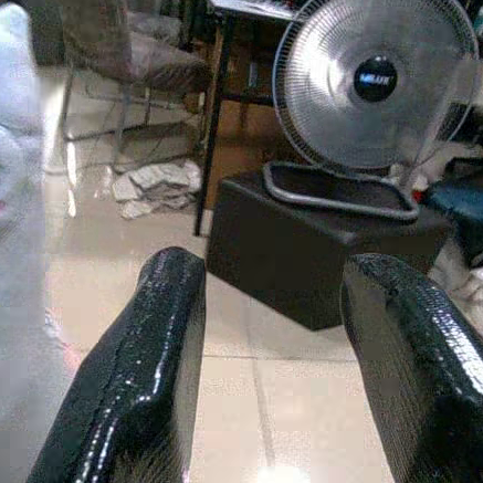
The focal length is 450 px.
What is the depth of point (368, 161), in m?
1.006
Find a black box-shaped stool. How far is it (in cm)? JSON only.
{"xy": [328, 243], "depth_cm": 96.5}
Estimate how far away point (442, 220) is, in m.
1.091
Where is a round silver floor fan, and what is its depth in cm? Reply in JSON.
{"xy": [376, 82], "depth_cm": 91.9}
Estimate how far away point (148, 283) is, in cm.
8.0
